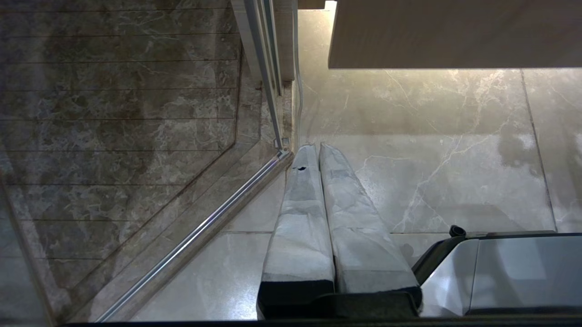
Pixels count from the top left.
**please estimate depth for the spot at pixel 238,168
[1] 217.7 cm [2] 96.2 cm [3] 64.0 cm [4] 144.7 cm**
[3]

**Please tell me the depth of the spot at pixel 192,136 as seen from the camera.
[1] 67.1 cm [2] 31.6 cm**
[1]

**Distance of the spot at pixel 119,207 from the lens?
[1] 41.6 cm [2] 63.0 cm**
[2]

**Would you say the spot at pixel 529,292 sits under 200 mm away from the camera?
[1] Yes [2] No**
[2]

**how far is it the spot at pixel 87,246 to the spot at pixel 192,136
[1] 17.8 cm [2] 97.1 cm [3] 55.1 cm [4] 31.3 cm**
[4]

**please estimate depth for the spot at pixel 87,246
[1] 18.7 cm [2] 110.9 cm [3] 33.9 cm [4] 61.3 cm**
[4]

